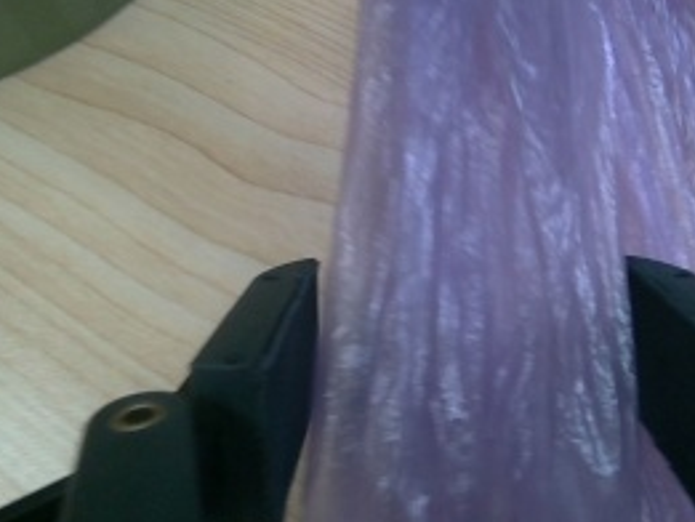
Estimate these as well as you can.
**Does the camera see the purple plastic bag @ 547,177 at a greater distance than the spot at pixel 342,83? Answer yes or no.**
no

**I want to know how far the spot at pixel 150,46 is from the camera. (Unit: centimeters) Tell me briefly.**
The depth of the spot at pixel 150,46 is 15 cm.

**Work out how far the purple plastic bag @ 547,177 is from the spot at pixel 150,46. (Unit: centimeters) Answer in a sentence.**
A string stretched from the purple plastic bag @ 547,177 to the spot at pixel 150,46 would measure 10 cm.

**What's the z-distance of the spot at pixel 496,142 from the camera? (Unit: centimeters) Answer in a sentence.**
The camera is separated from the spot at pixel 496,142 by 11 cm.

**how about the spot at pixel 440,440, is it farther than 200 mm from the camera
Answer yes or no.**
no

